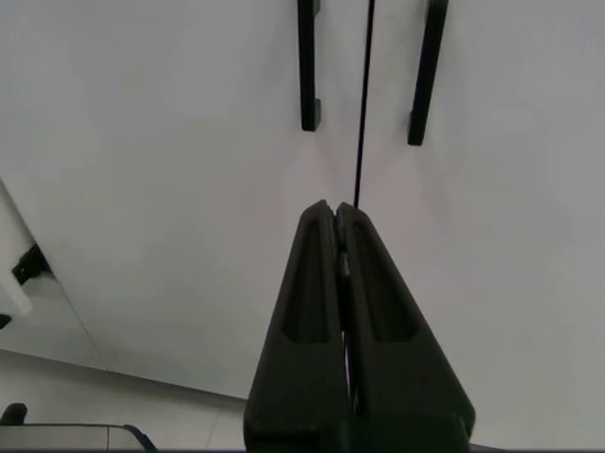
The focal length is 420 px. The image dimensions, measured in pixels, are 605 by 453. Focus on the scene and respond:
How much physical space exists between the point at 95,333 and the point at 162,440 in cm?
23.3

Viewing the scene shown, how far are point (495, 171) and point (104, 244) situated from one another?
0.407m

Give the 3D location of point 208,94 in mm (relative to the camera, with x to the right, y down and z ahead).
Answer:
(-72, -102, 326)

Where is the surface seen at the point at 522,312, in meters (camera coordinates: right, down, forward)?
(0.209, 0.082, 0.394)

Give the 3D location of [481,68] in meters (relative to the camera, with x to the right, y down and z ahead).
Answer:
(0.115, -0.101, 0.267)

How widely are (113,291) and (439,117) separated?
44.4 centimetres

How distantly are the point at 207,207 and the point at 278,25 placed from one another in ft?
0.601

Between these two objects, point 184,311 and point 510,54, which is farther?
point 184,311

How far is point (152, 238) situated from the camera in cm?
44.8

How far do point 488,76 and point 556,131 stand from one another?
62 millimetres

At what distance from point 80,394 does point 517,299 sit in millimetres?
750

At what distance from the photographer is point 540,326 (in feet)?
1.311

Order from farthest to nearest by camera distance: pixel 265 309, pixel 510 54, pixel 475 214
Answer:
pixel 265 309
pixel 475 214
pixel 510 54

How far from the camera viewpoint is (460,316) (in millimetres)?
415

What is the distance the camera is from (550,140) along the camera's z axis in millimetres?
285

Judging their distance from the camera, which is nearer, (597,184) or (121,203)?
(597,184)

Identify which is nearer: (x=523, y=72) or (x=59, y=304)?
(x=523, y=72)

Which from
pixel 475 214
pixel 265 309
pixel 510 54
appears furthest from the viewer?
pixel 265 309

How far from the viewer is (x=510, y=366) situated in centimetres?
44.8

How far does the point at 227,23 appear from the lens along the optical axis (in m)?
0.289

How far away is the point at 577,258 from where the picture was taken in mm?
341

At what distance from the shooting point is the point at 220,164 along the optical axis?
1.204 ft

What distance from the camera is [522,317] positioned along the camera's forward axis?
0.398 meters
